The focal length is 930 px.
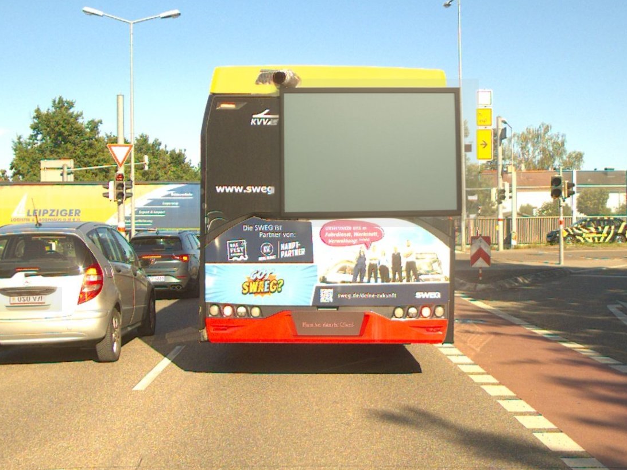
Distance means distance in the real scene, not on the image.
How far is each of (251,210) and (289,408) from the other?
6.76 feet

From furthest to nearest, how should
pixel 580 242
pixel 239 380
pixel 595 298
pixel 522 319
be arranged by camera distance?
pixel 580 242
pixel 595 298
pixel 522 319
pixel 239 380

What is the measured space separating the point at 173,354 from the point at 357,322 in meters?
2.94

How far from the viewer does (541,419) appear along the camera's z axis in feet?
24.2

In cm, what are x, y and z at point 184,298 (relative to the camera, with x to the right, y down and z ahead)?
(-278, 130, 2014)

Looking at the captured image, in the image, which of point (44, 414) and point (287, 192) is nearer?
point (44, 414)

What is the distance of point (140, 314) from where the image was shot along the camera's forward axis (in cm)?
1236

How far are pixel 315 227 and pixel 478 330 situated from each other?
5.58m

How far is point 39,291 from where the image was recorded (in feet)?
33.9

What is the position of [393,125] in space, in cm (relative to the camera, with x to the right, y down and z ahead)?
(77, -102, 900)

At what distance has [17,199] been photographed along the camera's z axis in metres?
50.4

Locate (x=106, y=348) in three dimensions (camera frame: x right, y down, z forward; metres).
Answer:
(-2.34, 1.22, 10.57)

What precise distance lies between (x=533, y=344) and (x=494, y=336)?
0.91 m

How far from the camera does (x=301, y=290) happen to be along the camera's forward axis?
9.04 meters

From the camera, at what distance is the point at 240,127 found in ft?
29.8

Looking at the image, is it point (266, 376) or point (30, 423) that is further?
point (266, 376)

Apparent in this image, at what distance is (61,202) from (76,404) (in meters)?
44.1

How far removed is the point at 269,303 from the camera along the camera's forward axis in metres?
9.03

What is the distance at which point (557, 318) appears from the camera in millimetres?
15850

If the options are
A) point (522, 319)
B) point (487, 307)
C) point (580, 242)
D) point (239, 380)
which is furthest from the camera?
point (580, 242)

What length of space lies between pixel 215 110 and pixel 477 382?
12.0 feet

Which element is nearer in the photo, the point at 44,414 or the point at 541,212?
the point at 44,414

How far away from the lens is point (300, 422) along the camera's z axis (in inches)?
352
